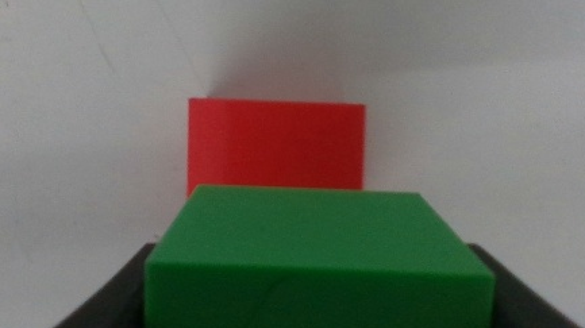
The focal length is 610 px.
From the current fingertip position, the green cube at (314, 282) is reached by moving 0.0 centimeters to the right, 1.7 centimeters up and 2.1 centimeters back.
